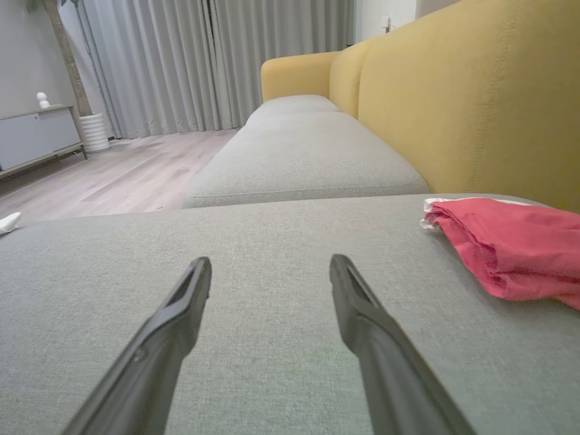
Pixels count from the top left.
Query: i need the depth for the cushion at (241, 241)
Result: 0.337 m
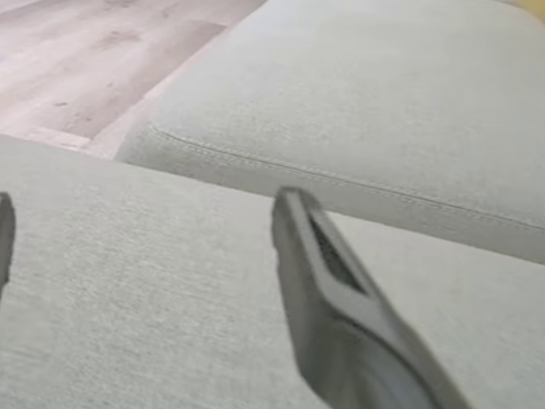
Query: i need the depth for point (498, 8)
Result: 1.347 m
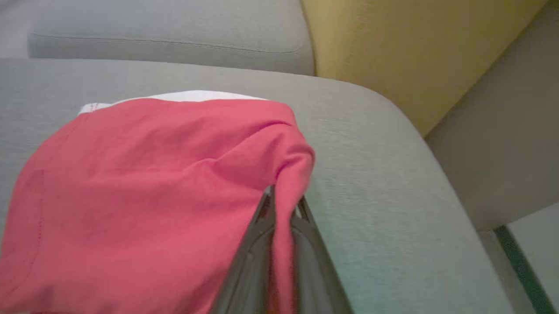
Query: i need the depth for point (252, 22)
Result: 0.468 m
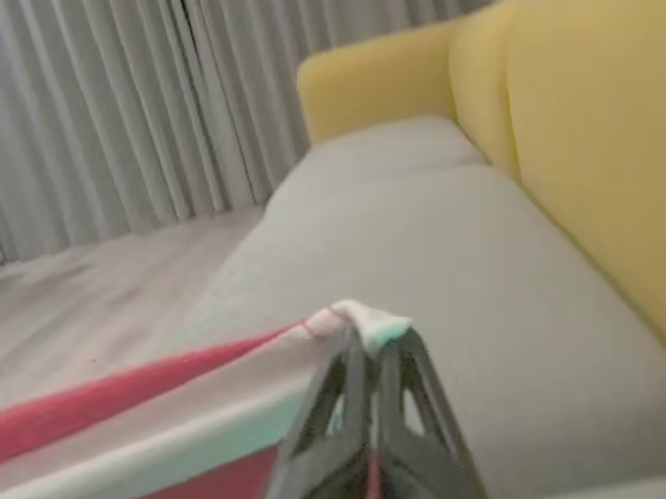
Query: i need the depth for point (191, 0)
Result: 3.514 m
